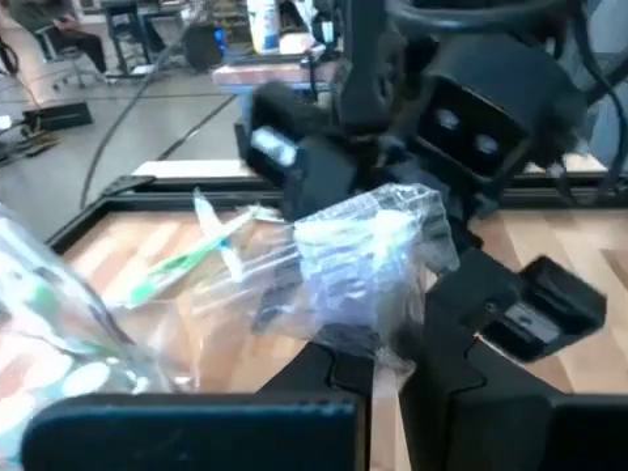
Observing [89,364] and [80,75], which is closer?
[89,364]

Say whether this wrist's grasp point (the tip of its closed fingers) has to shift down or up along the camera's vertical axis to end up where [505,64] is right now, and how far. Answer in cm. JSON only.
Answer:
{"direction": "up", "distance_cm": 8.5}

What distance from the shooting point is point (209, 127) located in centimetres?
369.4

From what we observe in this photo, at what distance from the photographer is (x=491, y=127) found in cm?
15.6

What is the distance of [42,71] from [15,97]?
413mm

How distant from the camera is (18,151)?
3.597m

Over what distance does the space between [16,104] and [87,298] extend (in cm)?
447.9

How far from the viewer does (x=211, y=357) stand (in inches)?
14.66

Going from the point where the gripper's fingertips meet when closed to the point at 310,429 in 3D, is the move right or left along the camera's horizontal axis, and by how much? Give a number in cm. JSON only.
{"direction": "left", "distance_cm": 1.7}

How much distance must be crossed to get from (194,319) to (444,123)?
0.326 metres

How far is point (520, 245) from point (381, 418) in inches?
10.81

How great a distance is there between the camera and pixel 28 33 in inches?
157.34

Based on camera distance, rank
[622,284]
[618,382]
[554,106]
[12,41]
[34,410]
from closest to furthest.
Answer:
[554,106]
[34,410]
[618,382]
[622,284]
[12,41]

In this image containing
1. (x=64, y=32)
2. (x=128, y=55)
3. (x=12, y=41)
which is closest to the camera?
(x=12, y=41)

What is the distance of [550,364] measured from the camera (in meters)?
0.325

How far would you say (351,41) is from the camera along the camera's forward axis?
45.0 centimetres

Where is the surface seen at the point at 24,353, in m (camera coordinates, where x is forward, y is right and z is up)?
(0.401, -0.266, -0.109)

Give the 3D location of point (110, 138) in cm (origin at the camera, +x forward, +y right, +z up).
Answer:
(378.2, -176.3, 84.6)

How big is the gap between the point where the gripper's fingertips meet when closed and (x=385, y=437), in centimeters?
22.1

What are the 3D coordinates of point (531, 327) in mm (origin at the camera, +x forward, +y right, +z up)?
(181, 97, -41)

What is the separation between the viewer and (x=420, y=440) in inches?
2.80

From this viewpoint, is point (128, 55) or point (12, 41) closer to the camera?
point (12, 41)

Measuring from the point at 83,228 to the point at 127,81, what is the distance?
4.865 metres

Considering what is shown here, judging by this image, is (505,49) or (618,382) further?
(618,382)

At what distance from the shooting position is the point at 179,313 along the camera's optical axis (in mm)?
429

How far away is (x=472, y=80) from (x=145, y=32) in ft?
18.052

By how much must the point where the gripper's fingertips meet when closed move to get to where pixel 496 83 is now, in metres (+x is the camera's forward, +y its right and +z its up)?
(0.044, 0.051, 0.076)
